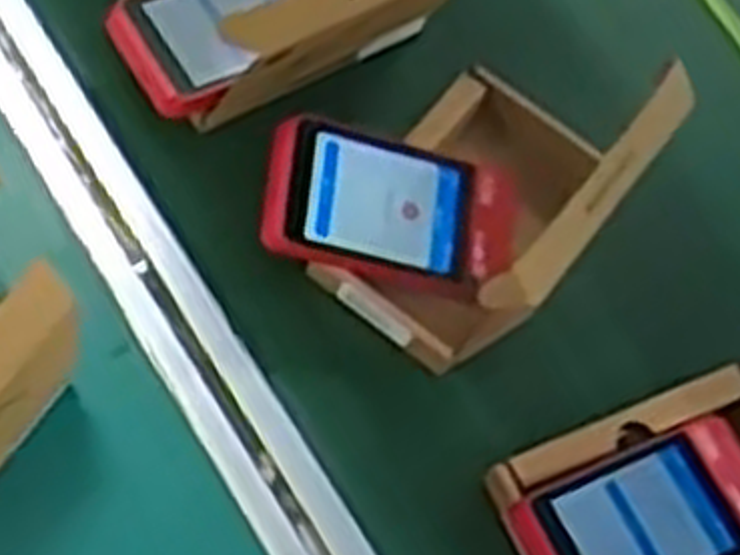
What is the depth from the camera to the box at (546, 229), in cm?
70.4
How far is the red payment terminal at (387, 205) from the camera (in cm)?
72.4
